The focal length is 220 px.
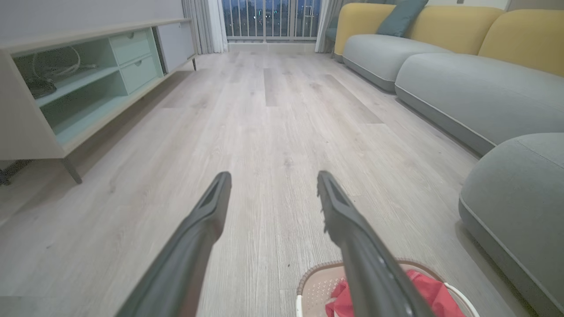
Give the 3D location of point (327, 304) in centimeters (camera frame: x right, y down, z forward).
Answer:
(10.6, 34.6, 47.9)

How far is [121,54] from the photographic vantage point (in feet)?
3.61

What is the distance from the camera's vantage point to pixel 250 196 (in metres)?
0.83

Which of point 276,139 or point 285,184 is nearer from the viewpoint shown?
point 285,184

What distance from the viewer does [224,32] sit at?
3321 mm

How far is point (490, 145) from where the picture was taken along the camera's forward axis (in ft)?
3.13

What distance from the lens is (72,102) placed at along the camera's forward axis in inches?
43.54

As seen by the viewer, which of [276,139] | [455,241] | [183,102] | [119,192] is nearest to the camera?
[455,241]

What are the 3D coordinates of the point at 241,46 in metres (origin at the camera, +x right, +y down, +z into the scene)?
(-0.665, -1.810, 3.673)

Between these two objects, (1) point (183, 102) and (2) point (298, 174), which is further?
(1) point (183, 102)

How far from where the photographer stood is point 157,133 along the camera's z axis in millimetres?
1241

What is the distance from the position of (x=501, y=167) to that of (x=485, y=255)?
289 mm

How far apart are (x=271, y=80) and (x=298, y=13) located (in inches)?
89.97

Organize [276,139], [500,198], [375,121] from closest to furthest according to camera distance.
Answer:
1. [500,198]
2. [276,139]
3. [375,121]

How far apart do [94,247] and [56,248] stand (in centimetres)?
12.9

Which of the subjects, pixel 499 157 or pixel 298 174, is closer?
pixel 499 157

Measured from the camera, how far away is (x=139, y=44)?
1.26m

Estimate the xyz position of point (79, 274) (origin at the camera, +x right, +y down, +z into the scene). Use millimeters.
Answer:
(-556, 343, 570)

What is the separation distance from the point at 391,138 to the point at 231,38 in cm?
347.2

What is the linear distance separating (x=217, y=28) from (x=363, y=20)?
2072 mm

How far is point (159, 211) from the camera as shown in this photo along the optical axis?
2.513 ft

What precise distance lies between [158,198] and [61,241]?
30.5 cm

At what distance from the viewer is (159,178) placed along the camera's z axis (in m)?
0.91
